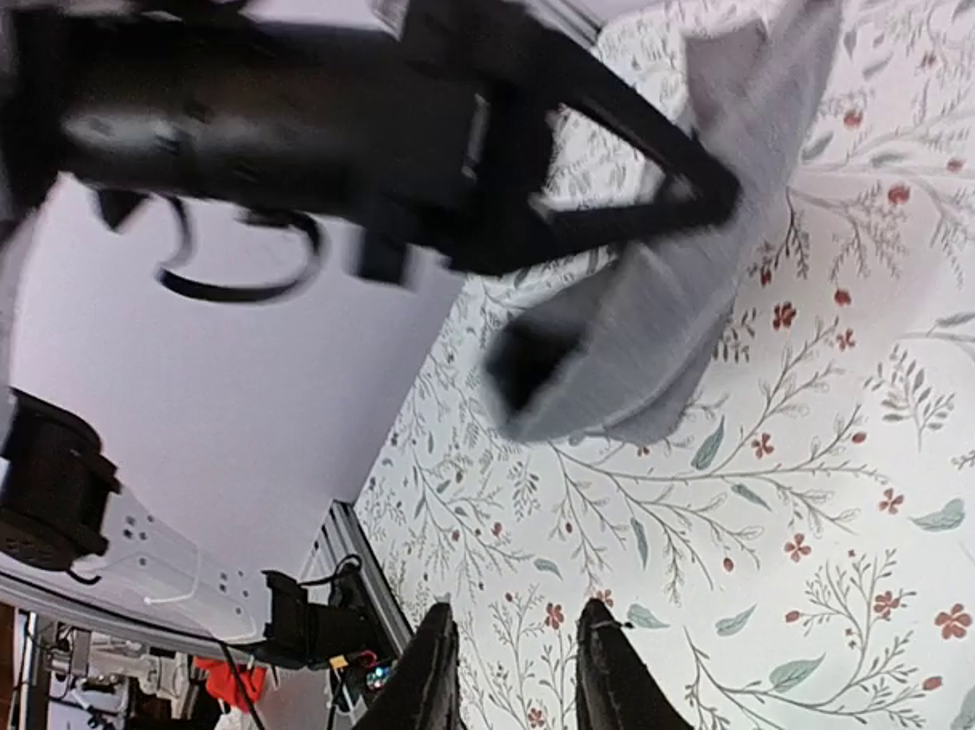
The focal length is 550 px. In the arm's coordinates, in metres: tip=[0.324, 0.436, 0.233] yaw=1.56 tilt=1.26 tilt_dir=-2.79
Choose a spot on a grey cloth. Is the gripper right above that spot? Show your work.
Grey cloth: at (607, 357)
Where the gripper would land: (839, 626)
Gap right in the image ≈ -0.011 m
Gap up in the image ≈ 0.094 m
Image right, in the arm's axes = (cos(yaw), sin(yaw)) = (cos(1.56), sin(1.56)) = (0.011, 1.000)
Image up, in the arm's axes = (-sin(yaw), cos(yaw)) = (-1.000, 0.011)
Move = gap right * image right + gap up * image up = -0.011 * (0.011, 1.000) + 0.094 * (-1.000, 0.011) = (-0.094, -0.010) m
New position = tip + move = (0.324, 0.436) + (-0.094, -0.010) = (0.230, 0.426) m
Length of the move = sqrt((-0.094)^2 + (-0.010)^2) = 0.095 m
Lined up (within 0.02 m)? 0.095 >= 0.02, so no
